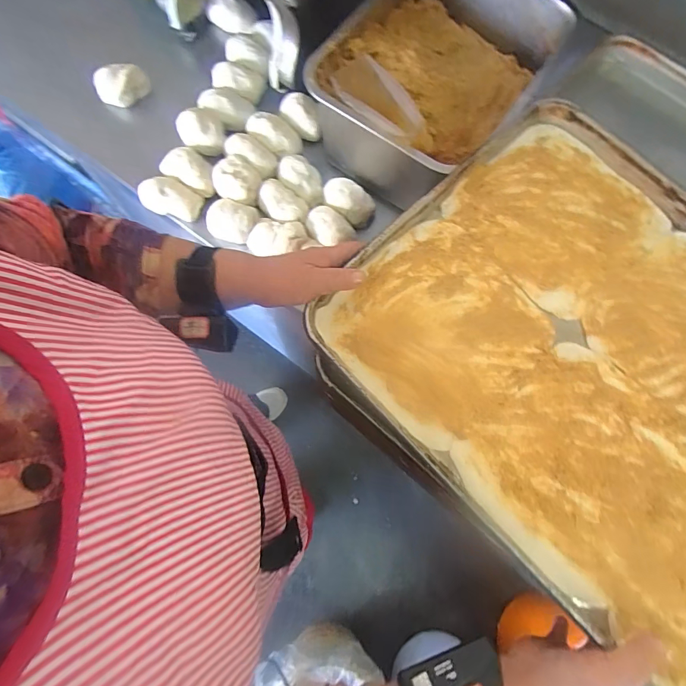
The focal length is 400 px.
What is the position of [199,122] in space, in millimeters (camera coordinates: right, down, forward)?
(-215, -330, 594)

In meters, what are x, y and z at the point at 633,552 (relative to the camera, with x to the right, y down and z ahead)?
(0.260, 0.187, 0.353)

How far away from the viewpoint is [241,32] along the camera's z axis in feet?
2.259

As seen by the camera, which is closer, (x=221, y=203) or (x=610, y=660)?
(x=610, y=660)

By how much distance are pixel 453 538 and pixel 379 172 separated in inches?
41.57

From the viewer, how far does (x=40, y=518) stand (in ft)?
0.577

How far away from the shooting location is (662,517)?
36.0 cm

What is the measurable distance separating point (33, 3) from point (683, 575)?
1.303 metres

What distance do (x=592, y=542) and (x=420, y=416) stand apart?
0.610 feet

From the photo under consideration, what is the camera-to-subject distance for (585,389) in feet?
1.272

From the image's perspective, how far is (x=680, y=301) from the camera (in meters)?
0.416

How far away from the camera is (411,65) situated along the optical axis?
546mm

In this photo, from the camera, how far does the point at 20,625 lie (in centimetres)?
15.6

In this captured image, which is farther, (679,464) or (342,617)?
(342,617)

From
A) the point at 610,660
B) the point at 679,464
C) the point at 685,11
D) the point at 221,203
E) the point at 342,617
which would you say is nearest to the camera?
the point at 610,660

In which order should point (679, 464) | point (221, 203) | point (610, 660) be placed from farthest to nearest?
point (221, 203) → point (679, 464) → point (610, 660)

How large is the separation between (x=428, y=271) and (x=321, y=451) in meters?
1.001

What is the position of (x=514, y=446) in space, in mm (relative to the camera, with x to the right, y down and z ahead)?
(161, 97, 372)

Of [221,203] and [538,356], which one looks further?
[221,203]

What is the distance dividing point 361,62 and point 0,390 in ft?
1.447

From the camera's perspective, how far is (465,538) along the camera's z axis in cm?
116.8

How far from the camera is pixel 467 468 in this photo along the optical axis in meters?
0.367

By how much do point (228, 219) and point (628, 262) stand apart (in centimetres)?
50.5
